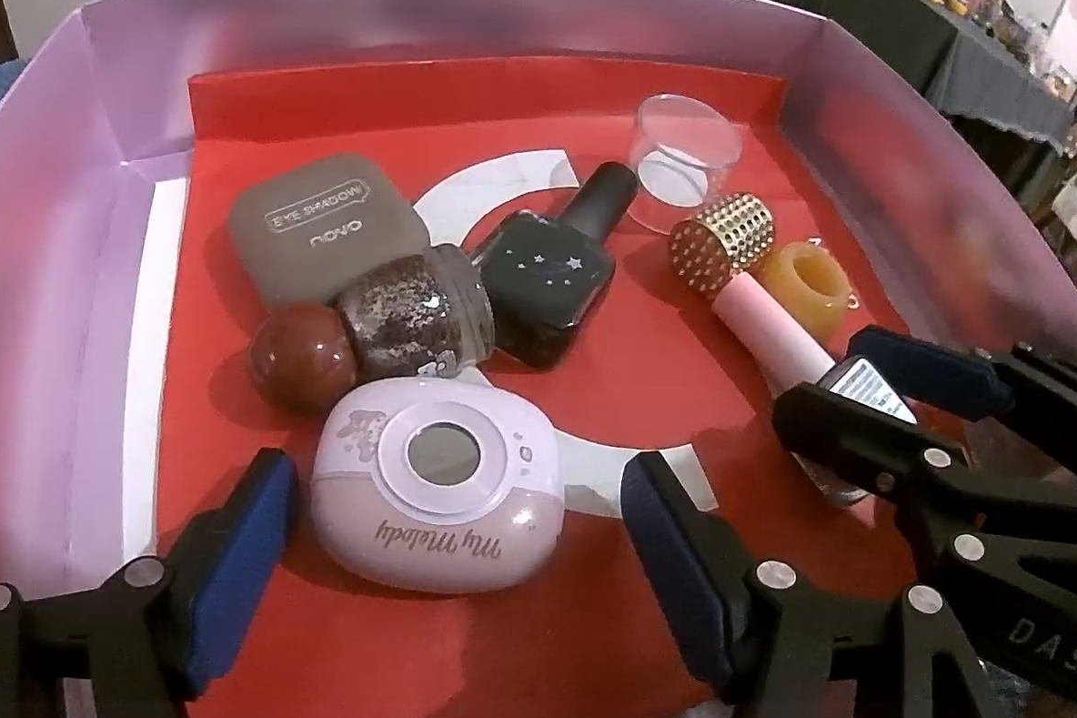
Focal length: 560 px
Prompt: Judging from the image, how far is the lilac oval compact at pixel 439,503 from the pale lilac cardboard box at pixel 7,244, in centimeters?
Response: 11.7cm

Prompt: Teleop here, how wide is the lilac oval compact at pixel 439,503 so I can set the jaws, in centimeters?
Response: 5.0cm

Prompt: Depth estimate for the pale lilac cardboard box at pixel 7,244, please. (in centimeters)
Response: 10.3cm

